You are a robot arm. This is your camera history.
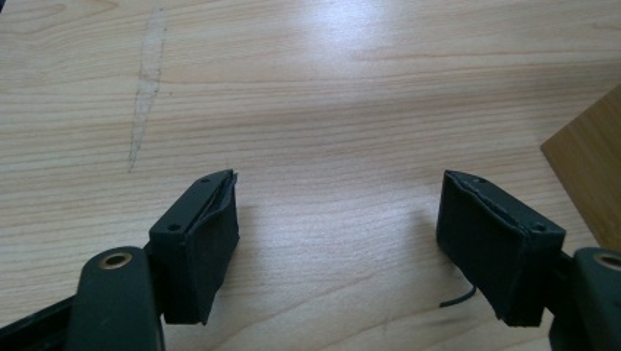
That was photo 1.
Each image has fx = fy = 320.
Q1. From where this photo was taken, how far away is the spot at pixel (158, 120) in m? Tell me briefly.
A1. 0.127 metres, roughly.

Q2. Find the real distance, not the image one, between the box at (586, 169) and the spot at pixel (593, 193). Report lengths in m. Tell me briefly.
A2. I'd say 0.008 metres.

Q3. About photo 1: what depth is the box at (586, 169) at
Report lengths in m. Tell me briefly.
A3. I'd say 0.103 metres.

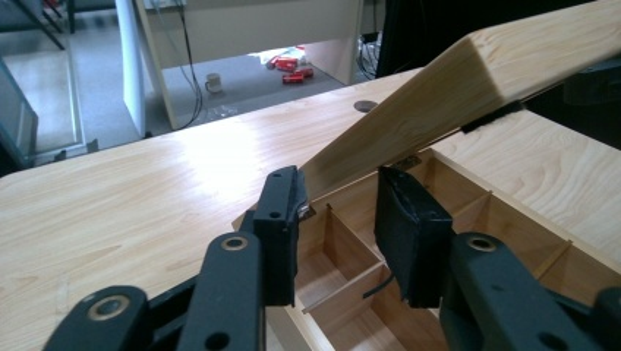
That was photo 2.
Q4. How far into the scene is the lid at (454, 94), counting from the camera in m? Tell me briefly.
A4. About 0.063 metres.

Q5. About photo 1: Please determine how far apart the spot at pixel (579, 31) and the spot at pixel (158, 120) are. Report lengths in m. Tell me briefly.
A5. Around 0.193 metres, point to point.

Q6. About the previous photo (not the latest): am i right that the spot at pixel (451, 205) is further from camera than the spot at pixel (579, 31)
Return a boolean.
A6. false

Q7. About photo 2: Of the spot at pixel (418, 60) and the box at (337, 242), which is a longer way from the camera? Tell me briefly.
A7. It would be the spot at pixel (418, 60).

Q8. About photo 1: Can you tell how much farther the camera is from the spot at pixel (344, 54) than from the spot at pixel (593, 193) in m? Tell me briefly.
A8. 0.040 metres farther.

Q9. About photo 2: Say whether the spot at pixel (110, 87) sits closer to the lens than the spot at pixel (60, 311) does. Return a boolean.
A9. false

